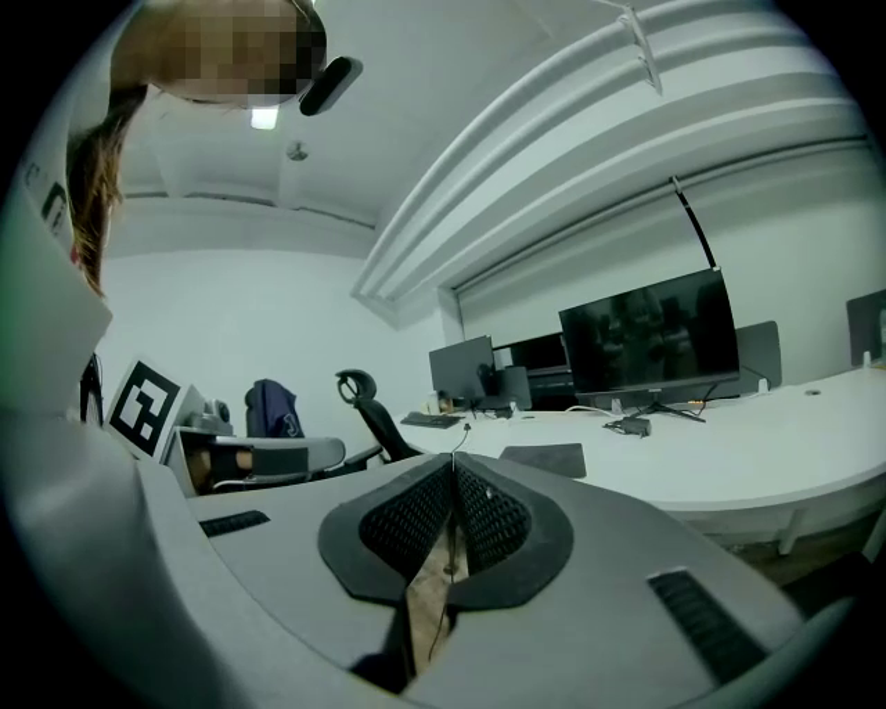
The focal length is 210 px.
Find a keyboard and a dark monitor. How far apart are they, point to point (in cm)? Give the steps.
Keyboard: pixel (413, 420), depth ≈ 123.9 cm
Dark monitor: pixel (463, 370), depth ≈ 127.9 cm
Difference in the image plane ≈ 43.6 cm
Depth difference = 127.9 - 123.9 = 4.0 cm
Total distance = sqrt(difference in the image plane^2 + depth difference^2) = sqrt(43.6^2 + 4.0^2) = 43.8 cm
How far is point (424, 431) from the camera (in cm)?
106.0
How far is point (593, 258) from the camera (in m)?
0.961
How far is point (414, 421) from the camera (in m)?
1.206
